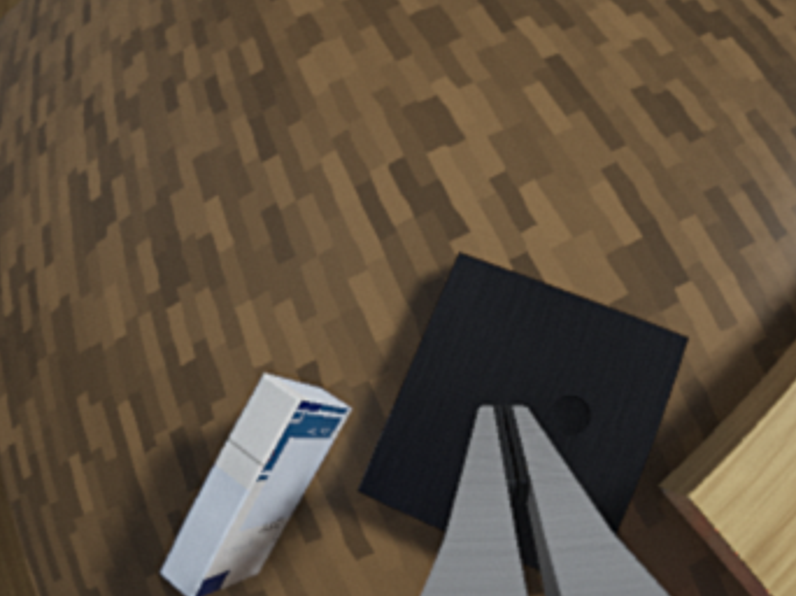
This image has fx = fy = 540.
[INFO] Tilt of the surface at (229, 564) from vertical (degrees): 0
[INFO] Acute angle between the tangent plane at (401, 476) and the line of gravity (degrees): 90
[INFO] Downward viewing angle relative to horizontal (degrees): 70
